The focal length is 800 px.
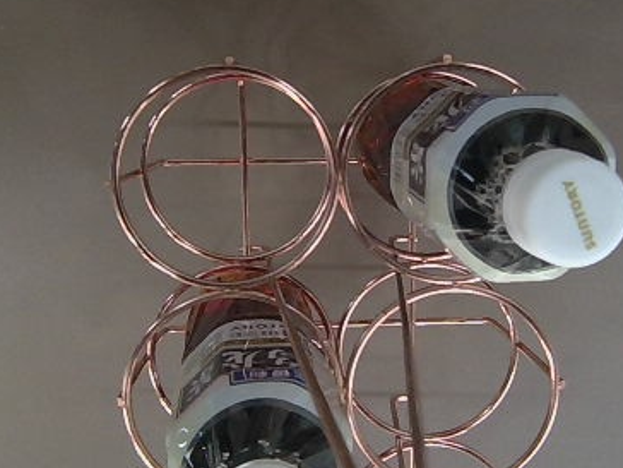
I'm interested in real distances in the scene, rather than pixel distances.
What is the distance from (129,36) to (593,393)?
0.336 metres

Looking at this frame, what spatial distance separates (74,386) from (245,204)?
0.506 feet

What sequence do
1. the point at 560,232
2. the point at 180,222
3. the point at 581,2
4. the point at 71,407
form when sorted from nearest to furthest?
the point at 560,232 < the point at 581,2 < the point at 180,222 < the point at 71,407

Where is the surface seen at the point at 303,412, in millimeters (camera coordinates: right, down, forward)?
(-2, 59, 264)

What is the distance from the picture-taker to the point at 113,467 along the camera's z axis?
0.499 m

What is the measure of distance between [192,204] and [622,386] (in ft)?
0.902

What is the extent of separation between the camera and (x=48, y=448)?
19.57 inches

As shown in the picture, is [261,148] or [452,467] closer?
[261,148]

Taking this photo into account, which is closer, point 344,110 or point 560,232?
point 560,232

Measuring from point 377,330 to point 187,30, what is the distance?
199 mm

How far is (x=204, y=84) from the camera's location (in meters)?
0.429

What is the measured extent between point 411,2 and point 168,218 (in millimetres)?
178

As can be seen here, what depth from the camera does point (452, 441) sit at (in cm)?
48.2

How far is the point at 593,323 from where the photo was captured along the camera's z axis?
460 millimetres

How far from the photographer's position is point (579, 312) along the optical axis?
0.459 m

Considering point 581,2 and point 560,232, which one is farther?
point 581,2

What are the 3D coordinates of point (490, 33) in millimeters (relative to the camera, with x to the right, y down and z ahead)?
(95, -106, 416)

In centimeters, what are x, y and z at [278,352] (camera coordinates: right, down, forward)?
(-1.3, 4.5, 30.5)

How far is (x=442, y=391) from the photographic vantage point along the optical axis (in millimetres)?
477

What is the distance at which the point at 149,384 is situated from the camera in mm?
482

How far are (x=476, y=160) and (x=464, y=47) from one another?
0.755 ft

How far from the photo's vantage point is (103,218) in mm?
454

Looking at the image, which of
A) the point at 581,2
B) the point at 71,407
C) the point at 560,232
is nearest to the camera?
the point at 560,232
